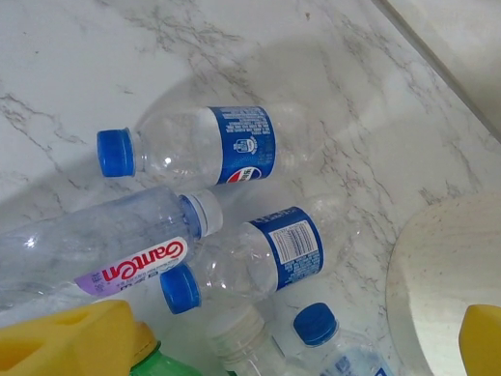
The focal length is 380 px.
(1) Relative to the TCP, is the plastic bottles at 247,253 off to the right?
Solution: No.
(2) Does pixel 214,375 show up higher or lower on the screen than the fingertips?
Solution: Lower.
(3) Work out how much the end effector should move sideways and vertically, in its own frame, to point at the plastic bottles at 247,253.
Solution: Left by 3.6 cm, down by 8.6 cm.
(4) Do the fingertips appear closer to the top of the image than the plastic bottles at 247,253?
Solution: No.
